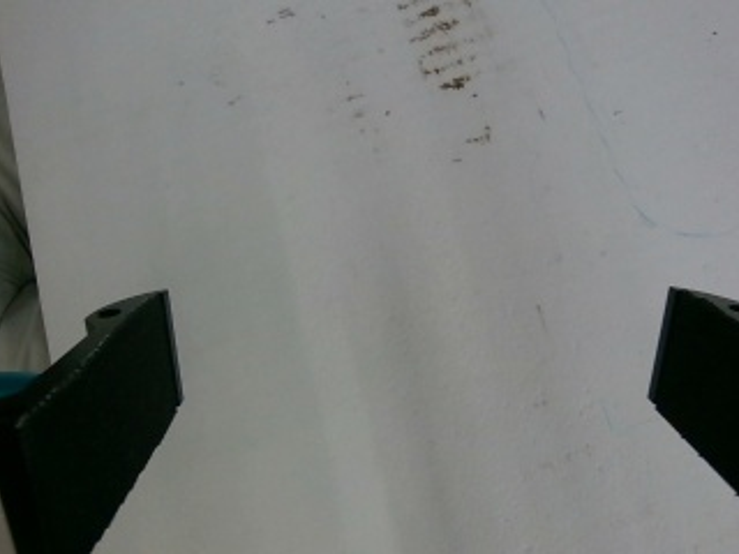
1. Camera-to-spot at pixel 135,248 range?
10.1 in, roughly.
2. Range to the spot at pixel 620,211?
Looks like 9.9 in.
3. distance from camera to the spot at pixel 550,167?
10.2 in from the camera.
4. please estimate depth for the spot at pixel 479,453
9.1 in or so.
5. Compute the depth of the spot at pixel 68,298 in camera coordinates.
I'd estimate 9.9 in.
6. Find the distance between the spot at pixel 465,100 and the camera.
Estimated at 10.5 in.
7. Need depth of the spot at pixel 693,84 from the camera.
Estimated at 10.4 in.
